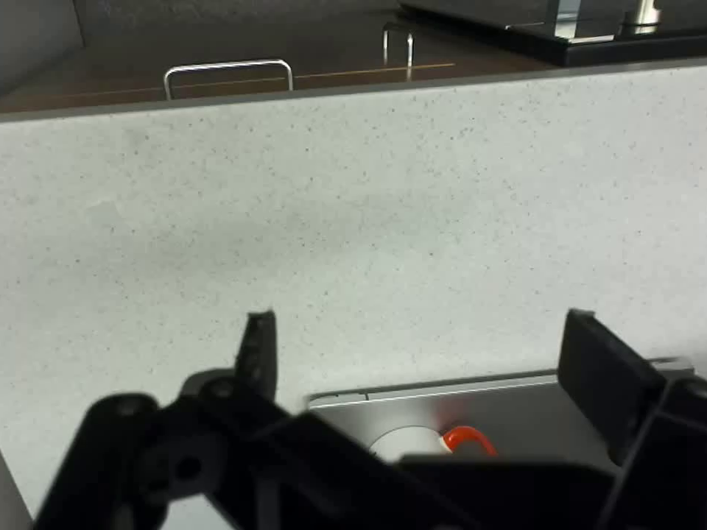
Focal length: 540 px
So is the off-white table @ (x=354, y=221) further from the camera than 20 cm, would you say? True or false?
true
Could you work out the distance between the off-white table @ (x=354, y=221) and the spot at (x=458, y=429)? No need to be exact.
Somewhere around 22 cm.
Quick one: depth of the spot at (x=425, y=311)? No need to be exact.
Roughly 46 cm from the viewpoint.
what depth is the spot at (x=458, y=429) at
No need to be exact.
It's roughly 49 cm from the lens.
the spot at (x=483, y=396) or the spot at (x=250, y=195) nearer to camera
That would be the spot at (x=250, y=195).
